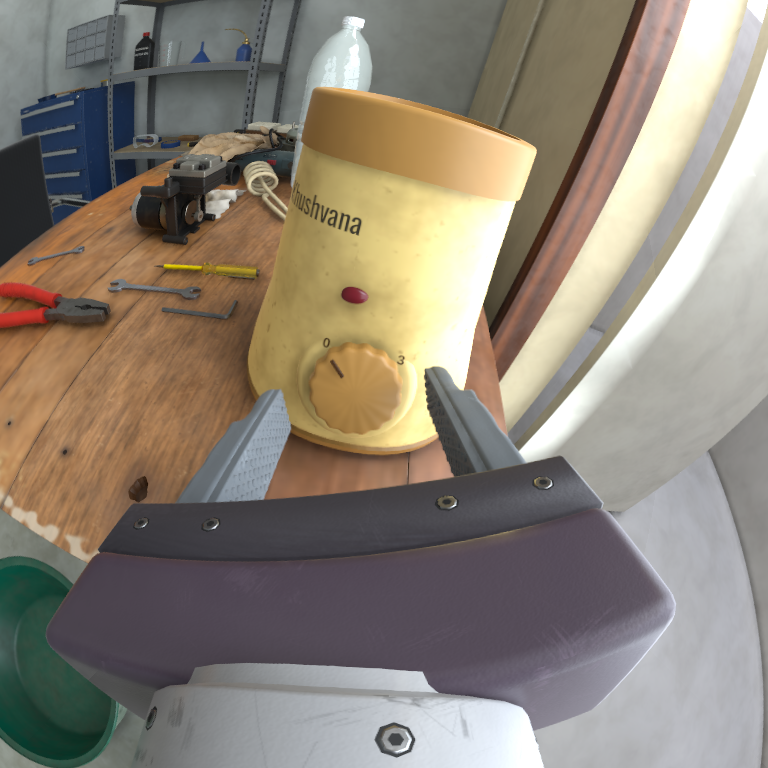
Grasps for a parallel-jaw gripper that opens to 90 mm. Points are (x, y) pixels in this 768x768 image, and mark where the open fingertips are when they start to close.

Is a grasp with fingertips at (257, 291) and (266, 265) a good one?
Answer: No

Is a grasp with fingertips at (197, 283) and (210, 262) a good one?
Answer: Yes

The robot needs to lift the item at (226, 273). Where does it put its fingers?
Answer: [[231, 289], [243, 263]]

